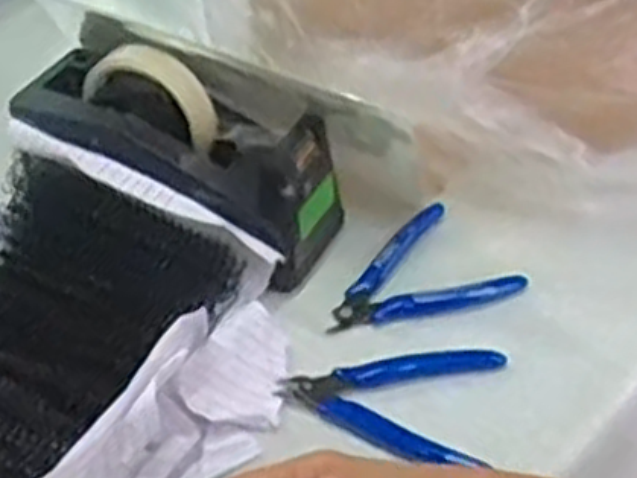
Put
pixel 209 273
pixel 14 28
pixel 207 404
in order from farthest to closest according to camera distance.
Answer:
pixel 14 28
pixel 209 273
pixel 207 404

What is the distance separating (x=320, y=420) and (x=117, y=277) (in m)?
0.15

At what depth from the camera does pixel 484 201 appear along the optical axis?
70.1 centimetres

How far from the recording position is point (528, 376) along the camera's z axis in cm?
59.9

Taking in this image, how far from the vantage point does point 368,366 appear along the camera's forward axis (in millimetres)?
597

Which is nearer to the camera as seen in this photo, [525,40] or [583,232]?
[525,40]

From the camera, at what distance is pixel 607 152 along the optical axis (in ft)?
2.12

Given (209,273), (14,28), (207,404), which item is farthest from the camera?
(14,28)

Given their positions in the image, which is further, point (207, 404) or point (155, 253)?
point (155, 253)

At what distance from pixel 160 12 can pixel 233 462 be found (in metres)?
0.44

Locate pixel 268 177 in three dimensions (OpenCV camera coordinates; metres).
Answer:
(-0.029, -0.036, 0.625)

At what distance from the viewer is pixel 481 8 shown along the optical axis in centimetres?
60.3

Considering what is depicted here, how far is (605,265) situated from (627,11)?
0.15 meters

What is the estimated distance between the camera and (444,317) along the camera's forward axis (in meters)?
0.62

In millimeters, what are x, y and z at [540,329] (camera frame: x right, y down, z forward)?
(125, 51, 617)

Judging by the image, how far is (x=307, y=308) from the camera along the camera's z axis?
2.155 ft

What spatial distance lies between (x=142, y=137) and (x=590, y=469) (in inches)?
12.59

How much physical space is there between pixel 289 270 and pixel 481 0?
0.625 ft

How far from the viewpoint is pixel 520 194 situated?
0.69 metres

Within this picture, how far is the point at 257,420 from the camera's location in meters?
0.58

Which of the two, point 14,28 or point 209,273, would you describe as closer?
point 209,273

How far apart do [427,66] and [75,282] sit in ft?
0.80

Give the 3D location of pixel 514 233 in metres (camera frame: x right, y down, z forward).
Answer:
(0.120, -0.004, 0.665)
